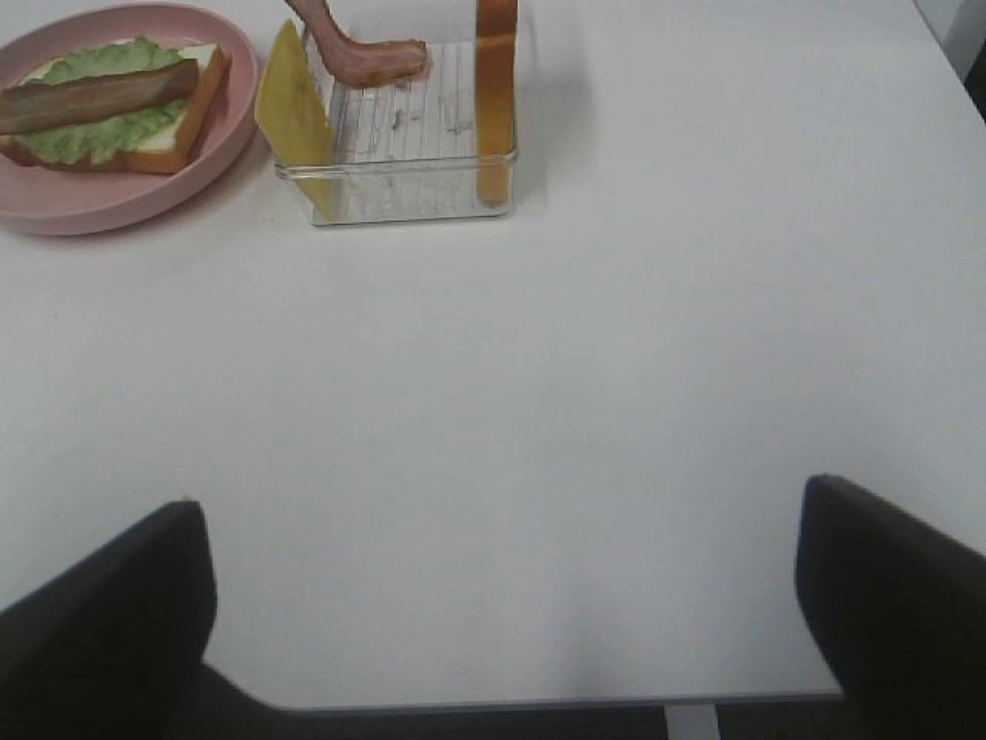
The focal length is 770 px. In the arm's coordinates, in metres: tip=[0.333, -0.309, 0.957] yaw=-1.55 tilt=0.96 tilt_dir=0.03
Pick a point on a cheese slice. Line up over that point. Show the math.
Cheese slice: at (293, 93)
Spot straight below the gripper: (485, 739)
Gap right in the image ≈ -0.107 m
Gap up in the image ≈ 0.317 m
Image right, in the arm's axes = (cos(yaw), sin(yaw)) = (cos(-1.55), sin(-1.55)) = (0.021, -1.000)
Image up, in the arm's axes = (-sin(yaw), cos(yaw)) = (1.000, 0.021)
Move = gap right * image right + gap up * image up = -0.107 * (0.021, -1.000) + 0.317 * (1.000, 0.021) = (0.315, 0.114) m
Goal = tip + move = (0.333, -0.309) + (0.315, 0.114) = (0.648, -0.195) m
Length of the move = sqrt(0.315^2 + 0.114^2) = 0.335 m
Lined up before the move (within 0.02 m)? 0.335 >= 0.02, so no
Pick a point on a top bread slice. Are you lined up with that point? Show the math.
Top bread slice: at (496, 93)
Spot straight below the gripper: (485, 739)
Gap right in the image ≈ 0.005 m
Gap up in the image ≈ 0.277 m
Image right, in the arm's axes = (cos(yaw), sin(yaw)) = (cos(-1.55), sin(-1.55)) = (0.021, -1.000)
Image up, in the arm's axes = (-sin(yaw), cos(yaw)) = (1.000, 0.021)
Move = gap right * image right + gap up * image up = 0.005 * (0.021, -1.000) + 0.277 * (1.000, 0.021) = (0.277, 0.001) m
Goal = tip + move = (0.333, -0.309) + (0.277, 0.001) = (0.610, -0.308) m
Length of the move = sqrt(0.277^2 + 0.001^2) = 0.277 m
Lined up (within 0.02 m)? 0.277 >= 0.02, so no
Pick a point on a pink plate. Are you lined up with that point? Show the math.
Pink plate: at (131, 207)
Spot straight below the gripper: (485, 739)
Gap right in the image ≈ -0.200 m
Gap up in the image ≈ 0.270 m
Image right, in the arm's axes = (cos(yaw), sin(yaw)) = (cos(-1.55), sin(-1.55)) = (0.021, -1.000)
Image up, in the arm's axes = (-sin(yaw), cos(yaw)) = (1.000, 0.021)
Move = gap right * image right + gap up * image up = -0.200 * (0.021, -1.000) + 0.270 * (1.000, 0.021) = (0.266, 0.206) m
Goal = tip + move = (0.333, -0.309) + (0.266, 0.206) = (0.599, -0.103) m
Length of the move = sqrt(0.266^2 + 0.206^2) = 0.336 m
Lined up (within 0.02 m)? 0.336 >= 0.02, so no
